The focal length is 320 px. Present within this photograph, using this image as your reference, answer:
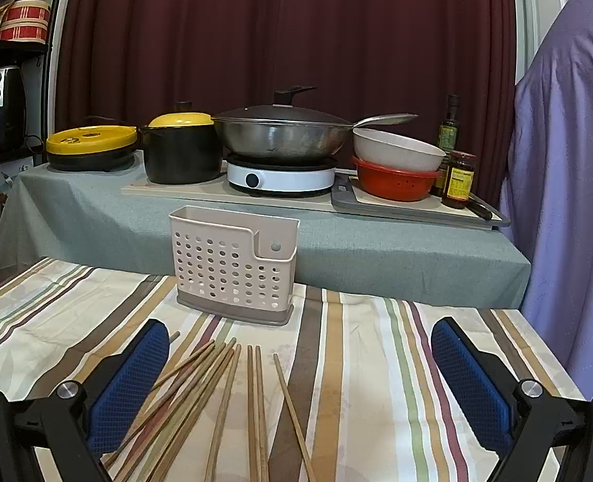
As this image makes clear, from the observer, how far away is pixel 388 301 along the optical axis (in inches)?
20.95

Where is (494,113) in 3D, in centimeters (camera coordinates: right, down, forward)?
(58.5, -37.5, 75.6)

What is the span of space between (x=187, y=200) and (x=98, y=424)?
25.53 inches

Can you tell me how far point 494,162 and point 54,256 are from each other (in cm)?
129.8

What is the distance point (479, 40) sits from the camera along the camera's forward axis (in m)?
0.692

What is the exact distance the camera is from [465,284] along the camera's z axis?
1.854 ft

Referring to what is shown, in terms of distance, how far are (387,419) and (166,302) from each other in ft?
1.221

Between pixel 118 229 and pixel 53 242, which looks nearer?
pixel 118 229

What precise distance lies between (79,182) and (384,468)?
83.1 centimetres

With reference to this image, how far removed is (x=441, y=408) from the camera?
306 millimetres

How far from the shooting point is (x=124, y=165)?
828 mm

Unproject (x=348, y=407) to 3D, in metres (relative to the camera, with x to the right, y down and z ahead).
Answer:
(0.058, 0.186, 0.318)

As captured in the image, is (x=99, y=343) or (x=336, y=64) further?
(x=336, y=64)

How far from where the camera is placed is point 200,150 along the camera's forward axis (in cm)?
72.3

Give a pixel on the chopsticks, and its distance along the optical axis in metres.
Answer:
(220,421), 0.285 metres

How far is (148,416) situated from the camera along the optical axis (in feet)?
0.885

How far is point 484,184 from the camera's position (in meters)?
0.849

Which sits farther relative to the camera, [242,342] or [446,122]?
[446,122]
